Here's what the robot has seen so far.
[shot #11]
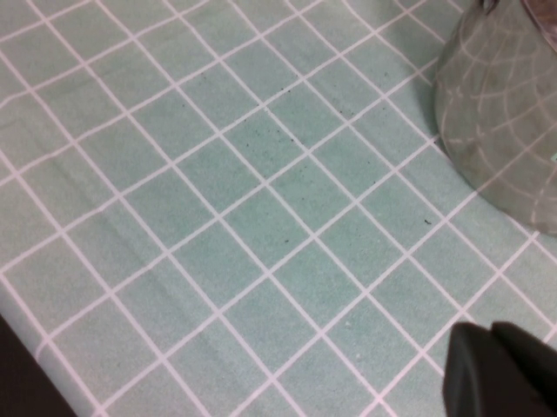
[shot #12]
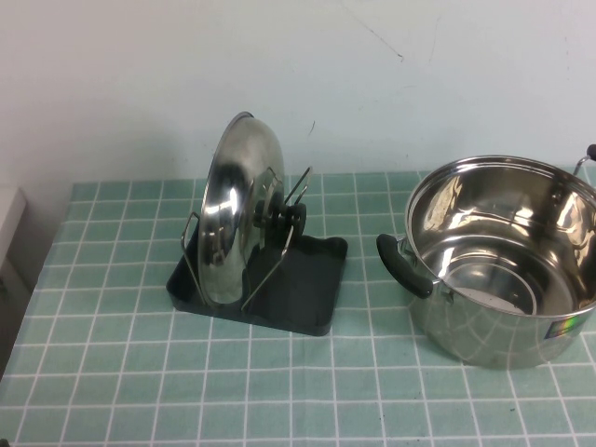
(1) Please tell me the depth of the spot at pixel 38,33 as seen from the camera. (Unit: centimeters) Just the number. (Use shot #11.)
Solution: 36.8
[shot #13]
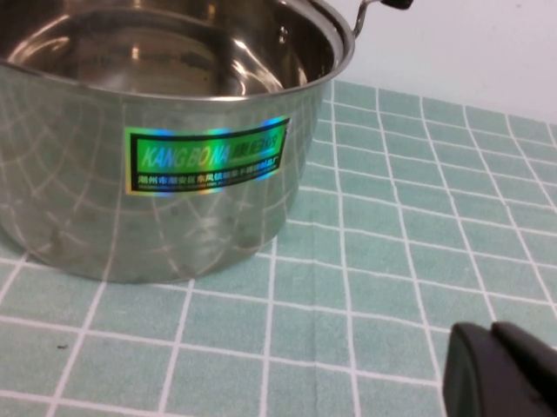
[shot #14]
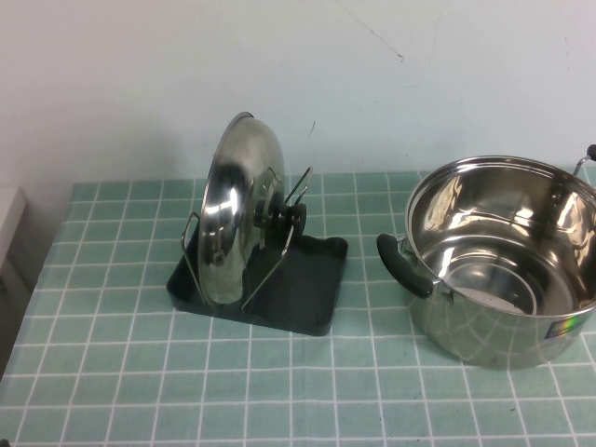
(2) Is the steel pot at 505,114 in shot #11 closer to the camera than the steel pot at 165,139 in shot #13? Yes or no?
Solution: no
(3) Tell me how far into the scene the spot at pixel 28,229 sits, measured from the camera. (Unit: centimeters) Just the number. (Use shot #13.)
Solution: 29.4
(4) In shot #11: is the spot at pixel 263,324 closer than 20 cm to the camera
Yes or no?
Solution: no
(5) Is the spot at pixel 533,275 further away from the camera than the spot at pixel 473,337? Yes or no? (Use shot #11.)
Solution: yes
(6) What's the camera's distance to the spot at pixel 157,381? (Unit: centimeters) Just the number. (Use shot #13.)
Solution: 26.8
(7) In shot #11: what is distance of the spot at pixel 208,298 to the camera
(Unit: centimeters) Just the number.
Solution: 31.7
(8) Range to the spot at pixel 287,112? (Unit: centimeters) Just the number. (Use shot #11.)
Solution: 37.8
